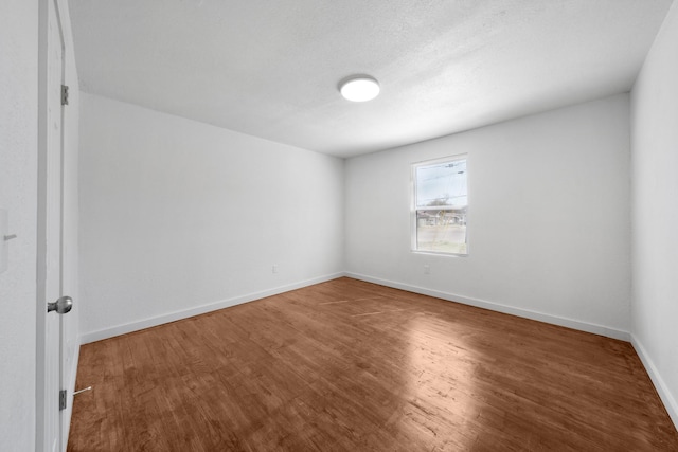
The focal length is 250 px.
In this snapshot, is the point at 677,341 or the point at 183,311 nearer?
the point at 677,341

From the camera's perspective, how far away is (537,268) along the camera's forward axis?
3150 millimetres

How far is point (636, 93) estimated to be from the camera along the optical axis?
7.93 feet

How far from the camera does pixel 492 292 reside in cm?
352

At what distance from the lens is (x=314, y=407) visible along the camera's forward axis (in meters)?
1.73

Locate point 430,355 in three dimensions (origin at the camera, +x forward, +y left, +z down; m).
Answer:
(2.38, -0.86, 1.21)

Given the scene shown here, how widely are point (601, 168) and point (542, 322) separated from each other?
1.86m

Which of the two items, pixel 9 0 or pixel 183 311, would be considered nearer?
pixel 9 0

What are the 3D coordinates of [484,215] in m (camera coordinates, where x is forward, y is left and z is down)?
(3.59, -2.06, -0.15)

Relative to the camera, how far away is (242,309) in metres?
3.54

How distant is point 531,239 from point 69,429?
4.52 metres

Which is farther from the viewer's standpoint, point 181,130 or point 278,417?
point 181,130

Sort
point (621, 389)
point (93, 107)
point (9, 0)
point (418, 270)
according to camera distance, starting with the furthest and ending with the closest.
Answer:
point (418, 270), point (93, 107), point (621, 389), point (9, 0)

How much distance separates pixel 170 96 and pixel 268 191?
1778 mm

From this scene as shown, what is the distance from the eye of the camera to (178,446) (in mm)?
1449

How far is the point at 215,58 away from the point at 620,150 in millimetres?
4065

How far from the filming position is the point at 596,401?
1772 mm

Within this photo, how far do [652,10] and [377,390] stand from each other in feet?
10.3

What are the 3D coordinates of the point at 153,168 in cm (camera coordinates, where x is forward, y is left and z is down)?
(302, 222, -68)

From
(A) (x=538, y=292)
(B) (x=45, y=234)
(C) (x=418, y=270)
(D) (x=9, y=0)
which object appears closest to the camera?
(D) (x=9, y=0)

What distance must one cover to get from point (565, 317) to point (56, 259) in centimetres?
449

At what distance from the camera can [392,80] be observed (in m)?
2.42

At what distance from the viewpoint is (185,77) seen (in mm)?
2379
